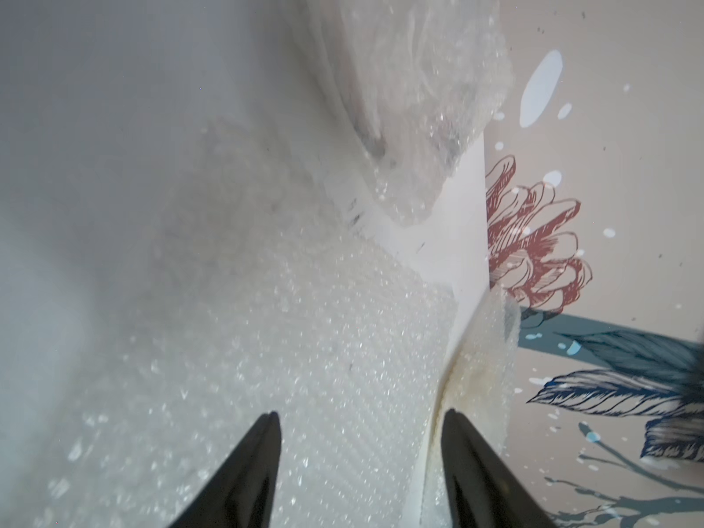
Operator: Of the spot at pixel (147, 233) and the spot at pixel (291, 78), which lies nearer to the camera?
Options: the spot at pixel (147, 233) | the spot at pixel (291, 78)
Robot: the spot at pixel (147, 233)
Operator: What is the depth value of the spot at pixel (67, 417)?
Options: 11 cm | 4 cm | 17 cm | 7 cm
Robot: 11 cm
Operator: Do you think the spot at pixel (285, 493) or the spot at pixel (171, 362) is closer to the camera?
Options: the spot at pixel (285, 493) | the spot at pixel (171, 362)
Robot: the spot at pixel (171, 362)
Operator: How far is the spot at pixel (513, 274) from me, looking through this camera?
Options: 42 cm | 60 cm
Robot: 42 cm
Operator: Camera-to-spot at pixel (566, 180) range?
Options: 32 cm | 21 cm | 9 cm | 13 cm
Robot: 32 cm
